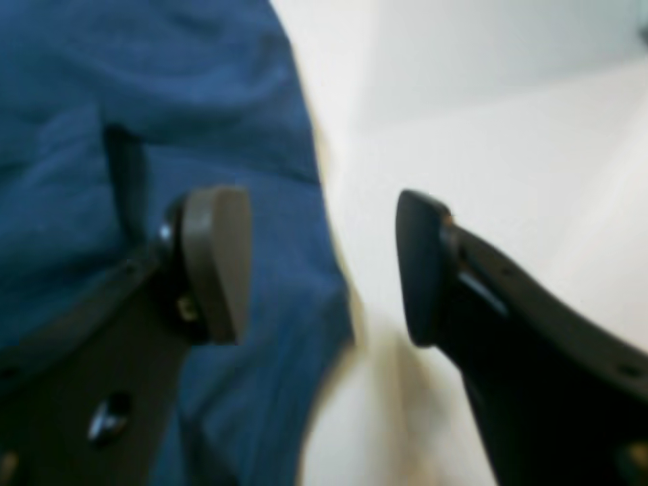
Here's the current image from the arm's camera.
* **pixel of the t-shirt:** x=58, y=169
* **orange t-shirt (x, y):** No orange t-shirt in this image
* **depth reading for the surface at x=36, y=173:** 18.5 cm
